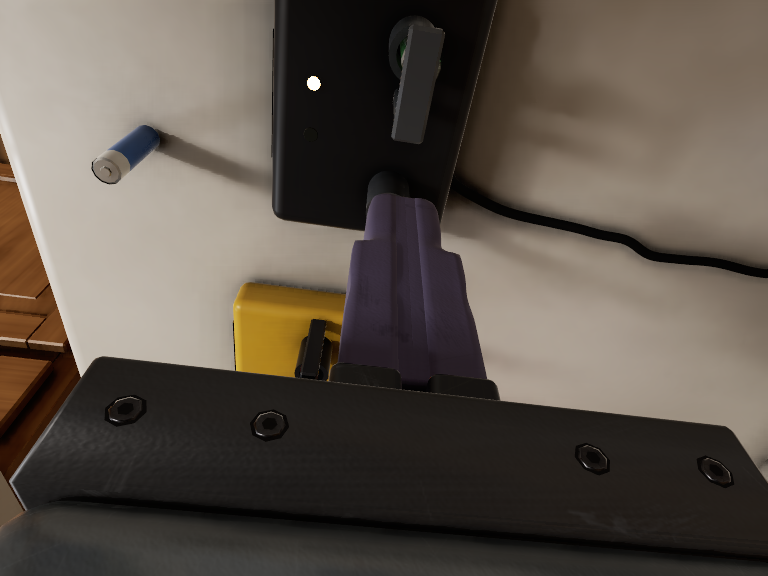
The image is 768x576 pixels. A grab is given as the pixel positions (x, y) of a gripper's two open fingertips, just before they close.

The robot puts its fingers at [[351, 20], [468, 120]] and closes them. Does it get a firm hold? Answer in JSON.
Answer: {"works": true}

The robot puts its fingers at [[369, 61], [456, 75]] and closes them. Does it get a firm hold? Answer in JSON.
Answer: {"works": true}

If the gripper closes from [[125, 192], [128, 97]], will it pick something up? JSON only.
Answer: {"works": true}

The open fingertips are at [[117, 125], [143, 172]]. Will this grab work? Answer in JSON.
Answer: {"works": true}

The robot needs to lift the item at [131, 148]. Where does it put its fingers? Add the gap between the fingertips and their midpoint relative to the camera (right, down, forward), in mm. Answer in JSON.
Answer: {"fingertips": [[103, 121], [158, 176]], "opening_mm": 36, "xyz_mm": [-134, -74, 252]}

